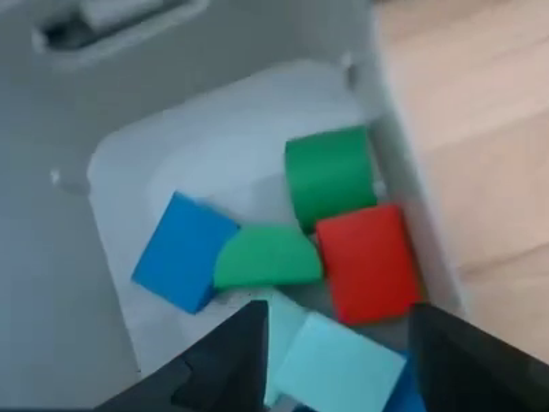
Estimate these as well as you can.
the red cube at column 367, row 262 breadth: 30 millimetres
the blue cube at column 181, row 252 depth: 166 millimetres
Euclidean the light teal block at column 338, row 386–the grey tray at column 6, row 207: 129 millimetres
